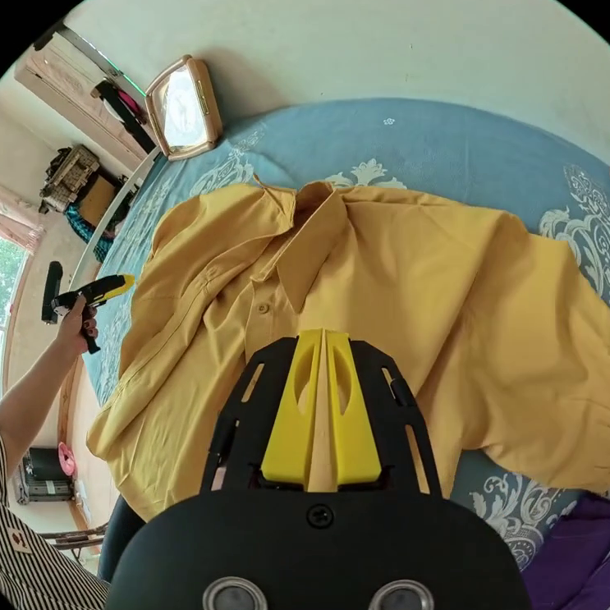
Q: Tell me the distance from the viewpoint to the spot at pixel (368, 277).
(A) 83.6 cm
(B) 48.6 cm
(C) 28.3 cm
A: C
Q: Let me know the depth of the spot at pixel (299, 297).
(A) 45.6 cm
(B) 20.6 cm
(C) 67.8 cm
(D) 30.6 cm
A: D
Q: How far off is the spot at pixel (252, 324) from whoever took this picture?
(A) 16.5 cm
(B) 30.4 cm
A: B
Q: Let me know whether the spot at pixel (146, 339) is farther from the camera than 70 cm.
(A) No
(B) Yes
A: A
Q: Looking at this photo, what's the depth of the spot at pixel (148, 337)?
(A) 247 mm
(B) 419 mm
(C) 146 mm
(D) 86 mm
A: B
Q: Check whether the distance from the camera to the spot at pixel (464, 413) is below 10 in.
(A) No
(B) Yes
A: B
